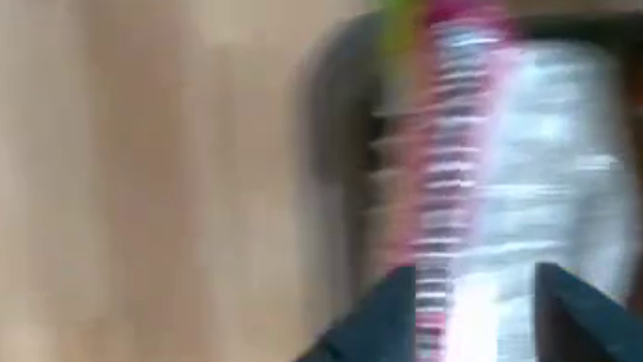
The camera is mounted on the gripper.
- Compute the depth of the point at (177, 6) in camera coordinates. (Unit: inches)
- About 8.9 inches.
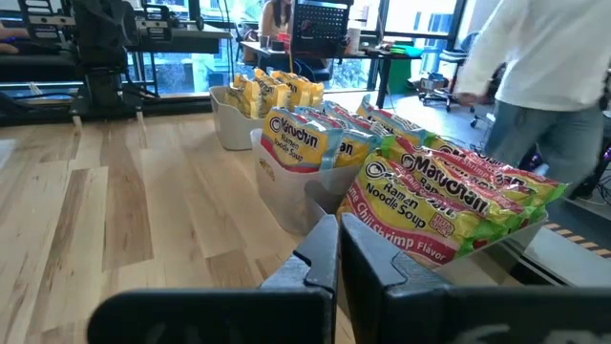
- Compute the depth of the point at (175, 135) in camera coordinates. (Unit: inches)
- About 23.0 inches.
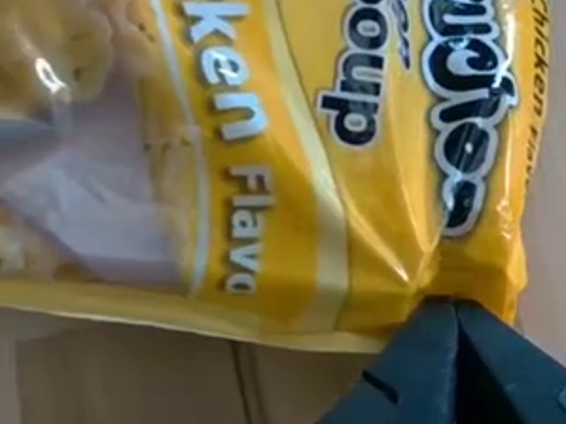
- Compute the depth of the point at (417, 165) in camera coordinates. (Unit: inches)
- About 3.6 inches.
